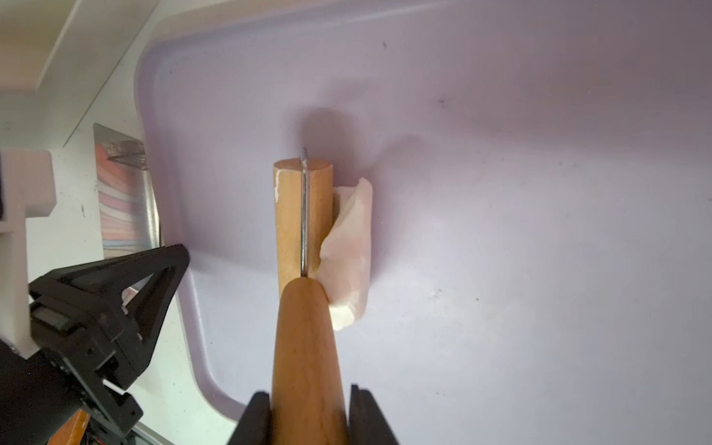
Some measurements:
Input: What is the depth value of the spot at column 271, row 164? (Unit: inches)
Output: Approx. 7.5 in
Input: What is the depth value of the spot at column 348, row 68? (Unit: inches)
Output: Approx. 6.4 in
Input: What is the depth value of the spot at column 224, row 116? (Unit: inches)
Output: Approx. 7.6 in
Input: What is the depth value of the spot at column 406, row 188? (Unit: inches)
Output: Approx. 6.7 in
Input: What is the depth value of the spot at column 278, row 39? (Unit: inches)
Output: Approx. 6.6 in
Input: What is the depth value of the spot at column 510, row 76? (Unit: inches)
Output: Approx. 5.7 in
